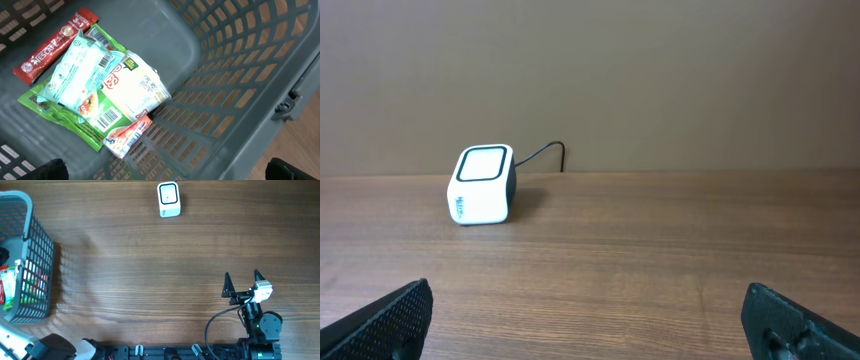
### What's the distance between the gripper's fingertips and the white packet at pixel x=139, y=85 in cm?
17.8 cm

### In this picture, the green packet at pixel x=43, y=106 is left of the gripper or right?
left

### Which direction and how far sideways to align the fingertips with the basket at pixel x=248, y=61 in cm?
right 10.1 cm

### Based on the wrist camera, what up or down move of the end effector aligns it with the red stick sachet at pixel x=53, y=48 in cm?
up 0.4 cm

### How far are the tips of the gripper jaws from the small red-and-white sachet at pixel x=127, y=134 in cm?
21.0 cm

### Approach-axis distance from fingertips to the pale packet at pixel x=81, y=73, please. Measure in cm.
21.3 cm

### how far ahead along the gripper direction is the green packet at pixel x=43, y=106
Measure in cm.
19.7 cm

### What direction, left or right, puts the gripper in line with the pale packet at pixel x=81, y=73?
left

